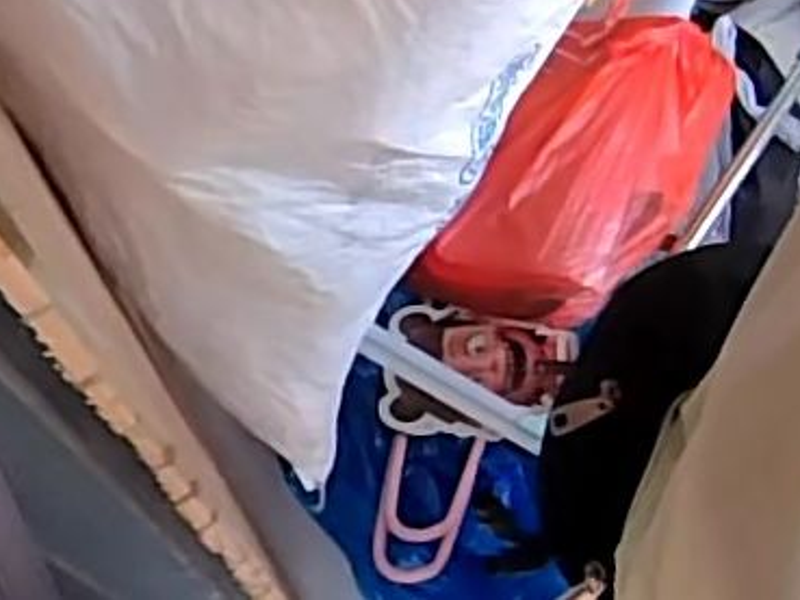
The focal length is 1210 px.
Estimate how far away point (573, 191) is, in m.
1.181
